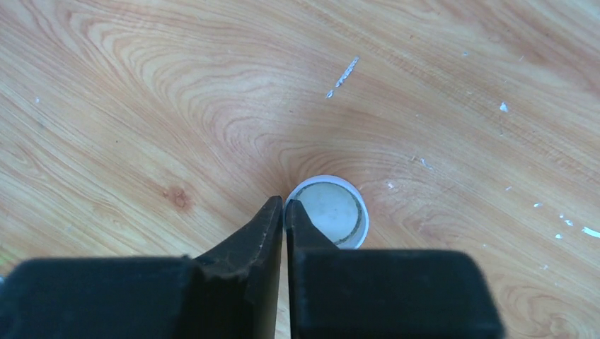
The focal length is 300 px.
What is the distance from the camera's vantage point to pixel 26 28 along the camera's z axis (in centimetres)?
15.7

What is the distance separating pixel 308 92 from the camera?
0.142 m

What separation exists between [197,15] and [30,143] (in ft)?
0.403

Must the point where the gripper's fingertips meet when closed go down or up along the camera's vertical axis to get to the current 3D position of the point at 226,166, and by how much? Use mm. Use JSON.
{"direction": "up", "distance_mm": 19}

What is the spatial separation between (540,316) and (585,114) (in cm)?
9.6

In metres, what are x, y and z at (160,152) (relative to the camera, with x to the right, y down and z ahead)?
(-0.071, -0.008, 0.159)

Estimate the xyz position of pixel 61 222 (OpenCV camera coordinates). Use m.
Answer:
(-0.140, 0.032, 0.178)

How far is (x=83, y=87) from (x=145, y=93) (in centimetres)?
3.6

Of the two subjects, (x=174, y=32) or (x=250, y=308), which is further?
(x=174, y=32)

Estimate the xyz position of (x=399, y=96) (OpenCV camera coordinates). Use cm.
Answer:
(4.6, -3.2, 13.6)

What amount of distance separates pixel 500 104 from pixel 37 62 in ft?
0.754

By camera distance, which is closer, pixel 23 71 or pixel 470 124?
pixel 470 124

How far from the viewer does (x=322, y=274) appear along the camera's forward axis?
0.108 feet

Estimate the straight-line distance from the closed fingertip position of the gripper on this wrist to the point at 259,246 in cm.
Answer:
6.2

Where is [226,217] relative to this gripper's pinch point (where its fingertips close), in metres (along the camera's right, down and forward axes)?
(-0.031, 0.009, 0.011)

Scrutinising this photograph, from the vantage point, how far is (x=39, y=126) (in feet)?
0.548

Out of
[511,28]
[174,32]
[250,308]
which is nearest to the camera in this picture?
[250,308]

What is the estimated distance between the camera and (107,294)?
3.2 cm

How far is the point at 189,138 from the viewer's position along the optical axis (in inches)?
6.10

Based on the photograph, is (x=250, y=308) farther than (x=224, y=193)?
No

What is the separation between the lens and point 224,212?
0.160 metres

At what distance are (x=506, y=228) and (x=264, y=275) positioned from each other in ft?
0.386

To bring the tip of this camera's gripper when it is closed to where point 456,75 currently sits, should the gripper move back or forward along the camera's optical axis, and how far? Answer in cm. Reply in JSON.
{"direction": "back", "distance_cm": 1.9}

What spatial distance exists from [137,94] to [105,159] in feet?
0.136

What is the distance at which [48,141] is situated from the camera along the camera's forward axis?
0.552ft

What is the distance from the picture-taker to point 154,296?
0.032 meters

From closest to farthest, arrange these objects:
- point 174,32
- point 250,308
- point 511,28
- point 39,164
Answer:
point 250,308 < point 511,28 < point 174,32 < point 39,164
